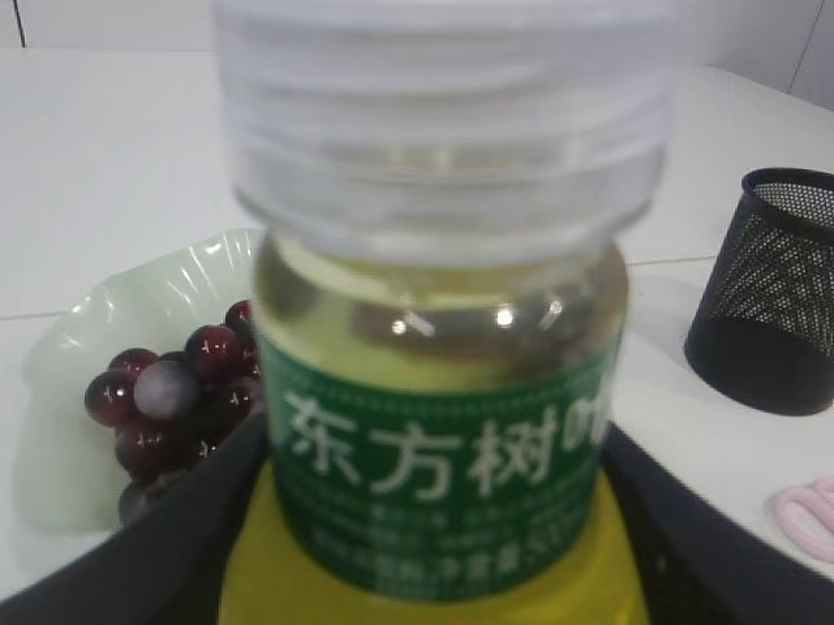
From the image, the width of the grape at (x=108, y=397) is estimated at 1.5 centimeters.
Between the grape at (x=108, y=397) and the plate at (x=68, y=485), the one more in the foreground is the grape.
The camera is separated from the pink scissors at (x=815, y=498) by 28.0 centimeters.
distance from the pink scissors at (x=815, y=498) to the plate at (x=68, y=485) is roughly 31.2 centimeters
